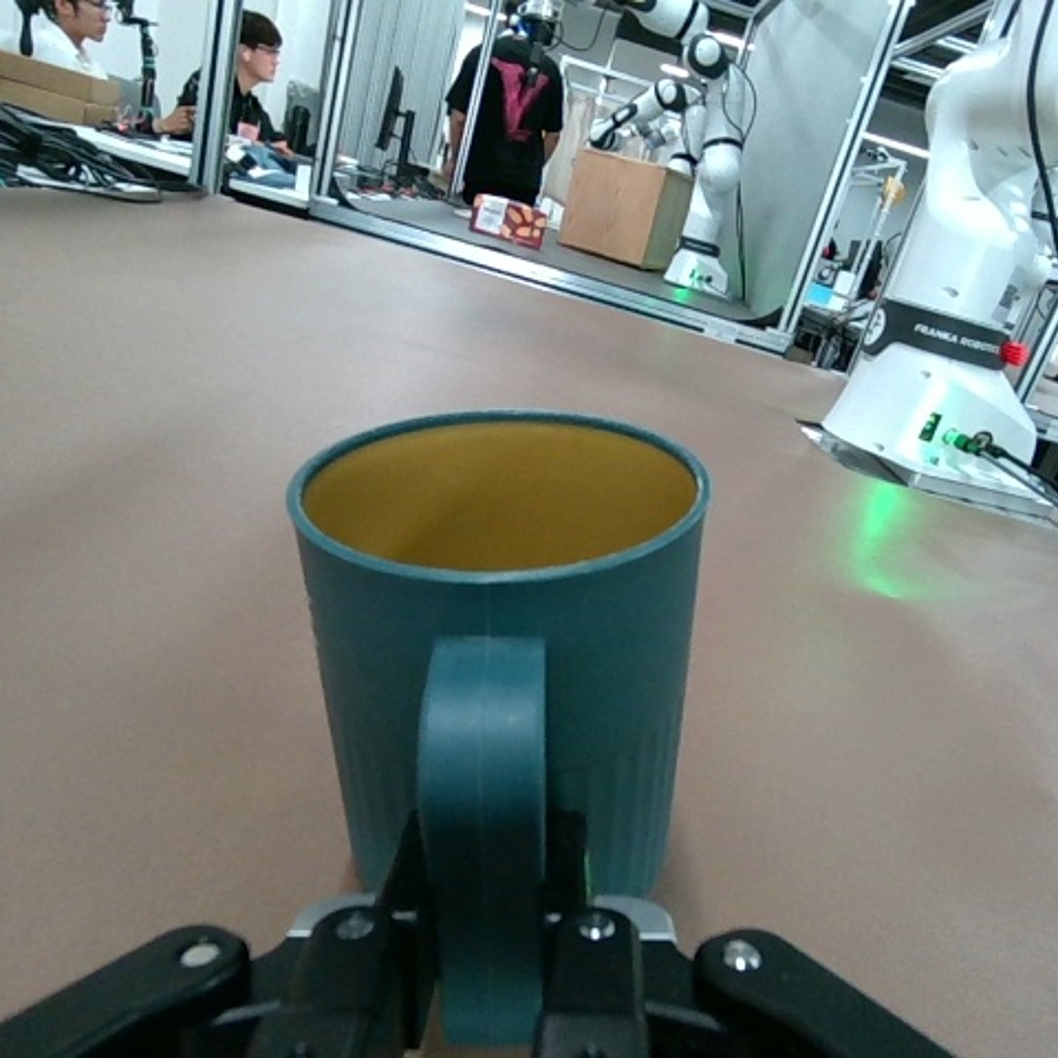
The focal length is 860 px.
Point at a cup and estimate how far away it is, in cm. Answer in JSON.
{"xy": [505, 530], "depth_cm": 20.1}
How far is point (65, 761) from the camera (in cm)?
20.0
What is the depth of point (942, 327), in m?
0.785
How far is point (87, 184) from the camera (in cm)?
120.6
